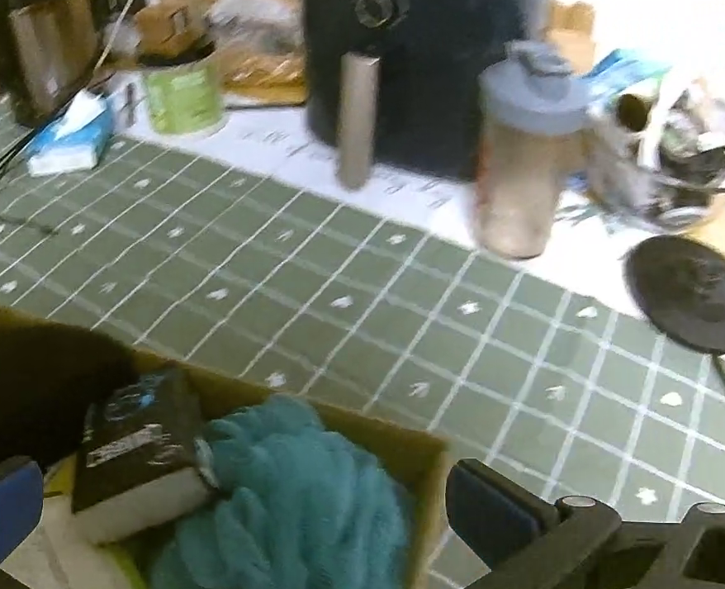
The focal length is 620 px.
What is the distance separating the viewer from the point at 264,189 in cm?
61.9

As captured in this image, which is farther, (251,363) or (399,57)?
(399,57)

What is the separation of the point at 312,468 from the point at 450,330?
0.31 m

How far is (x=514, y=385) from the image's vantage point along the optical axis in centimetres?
45.1

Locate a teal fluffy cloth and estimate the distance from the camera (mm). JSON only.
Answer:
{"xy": [297, 516], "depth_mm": 173}

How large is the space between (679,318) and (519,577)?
485mm

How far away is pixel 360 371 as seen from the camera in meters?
0.46

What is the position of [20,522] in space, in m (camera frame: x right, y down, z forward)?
(-0.069, 0.047, 0.107)

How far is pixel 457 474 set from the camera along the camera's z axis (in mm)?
138

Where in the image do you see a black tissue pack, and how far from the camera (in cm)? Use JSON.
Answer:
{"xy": [139, 442], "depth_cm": 20.0}

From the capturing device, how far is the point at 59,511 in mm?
199

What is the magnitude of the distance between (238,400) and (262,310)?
252mm

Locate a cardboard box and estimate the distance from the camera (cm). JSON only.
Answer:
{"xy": [429, 508], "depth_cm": 21.3}

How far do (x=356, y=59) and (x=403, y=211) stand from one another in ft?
0.51

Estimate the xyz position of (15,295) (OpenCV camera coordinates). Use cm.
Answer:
(-31.6, -0.1, 50.5)

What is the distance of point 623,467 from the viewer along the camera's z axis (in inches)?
15.73

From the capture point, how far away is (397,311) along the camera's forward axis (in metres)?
0.50

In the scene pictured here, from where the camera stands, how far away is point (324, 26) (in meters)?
0.56

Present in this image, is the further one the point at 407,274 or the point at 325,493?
the point at 407,274

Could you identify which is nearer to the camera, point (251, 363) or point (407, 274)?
point (251, 363)
